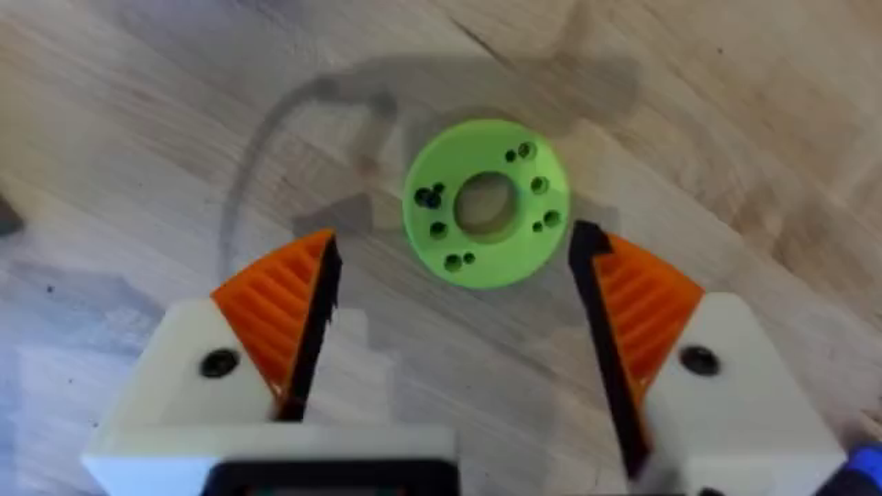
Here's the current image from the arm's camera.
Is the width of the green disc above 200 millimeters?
No.

